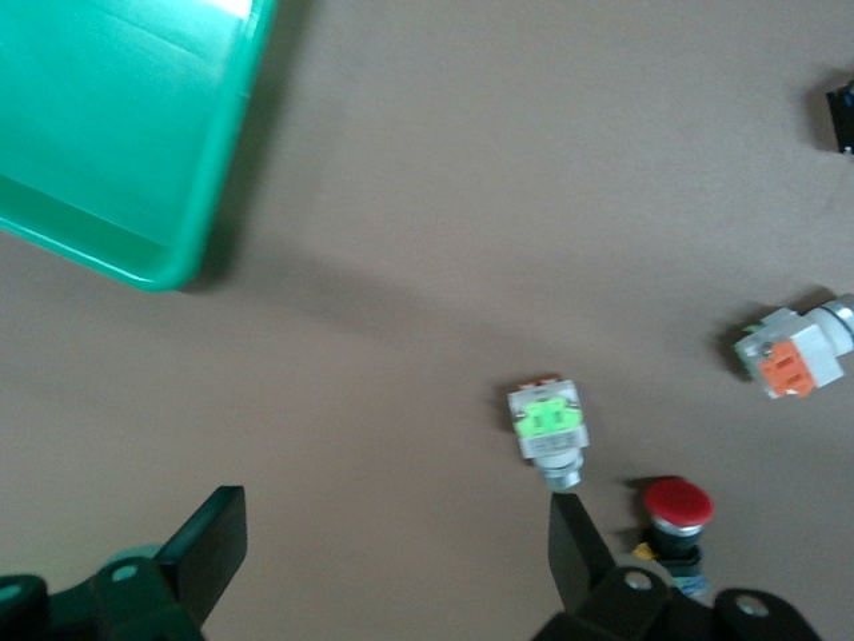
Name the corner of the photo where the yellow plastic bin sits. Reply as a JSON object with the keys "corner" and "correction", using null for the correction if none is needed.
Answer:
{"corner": "top left", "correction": "The plastic bin is green, not yellow."}
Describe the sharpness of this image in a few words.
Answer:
Slightly soft and blurry
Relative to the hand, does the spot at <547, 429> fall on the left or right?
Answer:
right
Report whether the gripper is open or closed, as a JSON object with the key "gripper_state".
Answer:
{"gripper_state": "open"}
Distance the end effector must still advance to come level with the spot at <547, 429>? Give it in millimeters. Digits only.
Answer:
130
